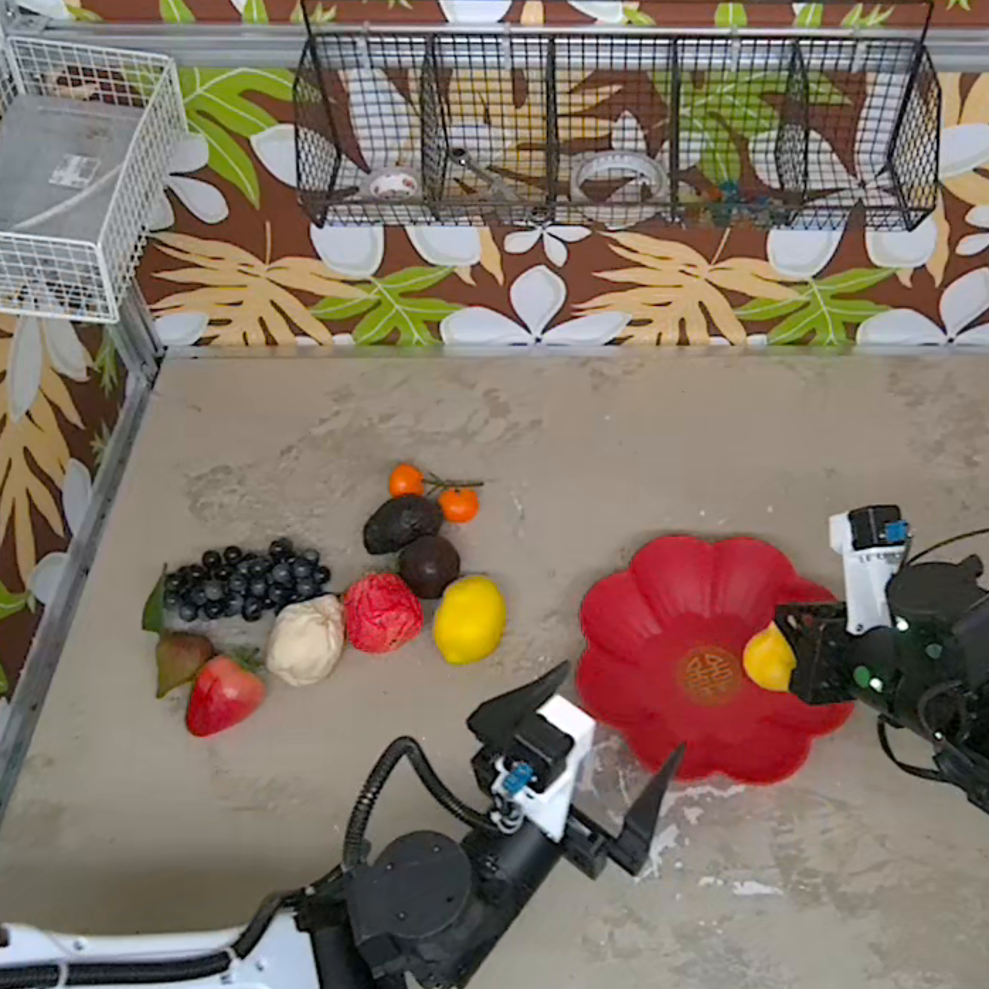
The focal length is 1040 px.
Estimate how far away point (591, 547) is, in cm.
105.0
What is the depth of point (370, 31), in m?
0.928
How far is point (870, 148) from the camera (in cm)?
101.0
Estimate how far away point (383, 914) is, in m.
0.554
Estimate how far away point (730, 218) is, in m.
0.949
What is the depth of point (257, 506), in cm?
109.3
